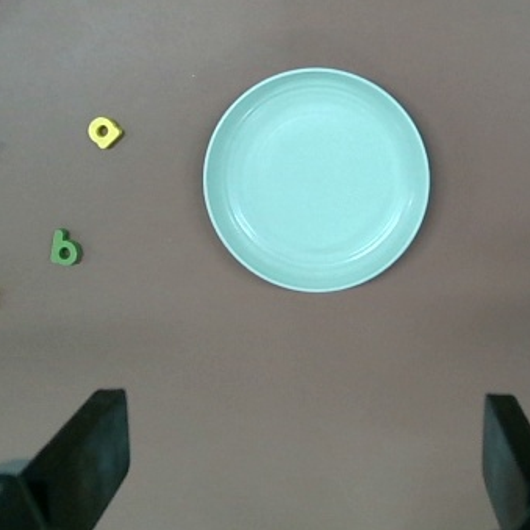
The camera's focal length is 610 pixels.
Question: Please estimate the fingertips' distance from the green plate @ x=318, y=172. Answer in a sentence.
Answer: Measured from the fingertips, the green plate @ x=318, y=172 is 39.5 centimeters away.

